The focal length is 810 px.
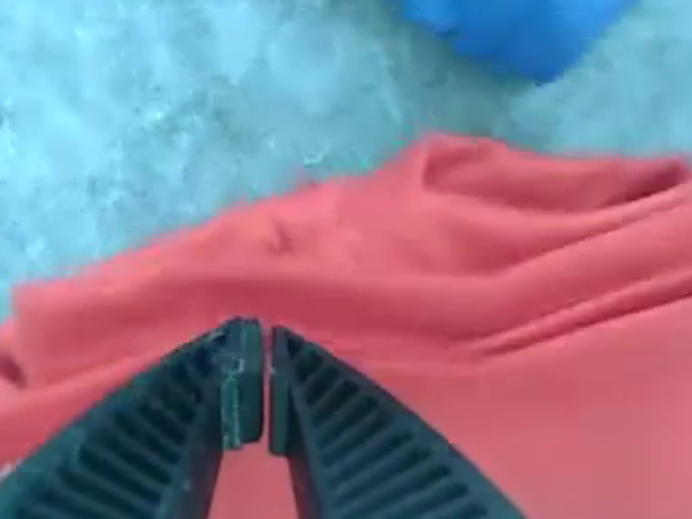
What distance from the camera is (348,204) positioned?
0.14m

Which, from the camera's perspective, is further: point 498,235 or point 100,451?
point 498,235

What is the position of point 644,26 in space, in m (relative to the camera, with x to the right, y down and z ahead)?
(0.054, -0.042, 0.147)

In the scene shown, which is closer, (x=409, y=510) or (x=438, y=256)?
(x=409, y=510)

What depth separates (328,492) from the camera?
0.10m

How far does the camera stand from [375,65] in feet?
0.47

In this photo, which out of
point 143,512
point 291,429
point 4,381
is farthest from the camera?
point 4,381

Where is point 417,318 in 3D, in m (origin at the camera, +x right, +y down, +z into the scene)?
(0.012, 0.010, 0.139)

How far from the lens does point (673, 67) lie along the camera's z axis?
5.90 inches

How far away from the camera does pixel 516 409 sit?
0.15 meters

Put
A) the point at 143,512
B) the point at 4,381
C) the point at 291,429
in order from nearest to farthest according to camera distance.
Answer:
the point at 143,512 < the point at 291,429 < the point at 4,381

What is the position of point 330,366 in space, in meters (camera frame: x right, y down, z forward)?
(-0.002, 0.016, 0.122)

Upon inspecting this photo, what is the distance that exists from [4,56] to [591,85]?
0.339 feet

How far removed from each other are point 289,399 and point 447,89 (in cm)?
6.3

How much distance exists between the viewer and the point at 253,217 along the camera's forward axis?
13.8 centimetres

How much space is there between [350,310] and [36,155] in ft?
0.20

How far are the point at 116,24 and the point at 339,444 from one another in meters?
0.08

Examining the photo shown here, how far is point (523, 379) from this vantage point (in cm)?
14.8

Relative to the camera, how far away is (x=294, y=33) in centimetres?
13.9

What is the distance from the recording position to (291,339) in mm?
127

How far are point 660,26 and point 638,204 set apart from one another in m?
0.04

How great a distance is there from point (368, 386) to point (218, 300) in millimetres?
32

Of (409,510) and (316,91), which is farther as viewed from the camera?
(316,91)
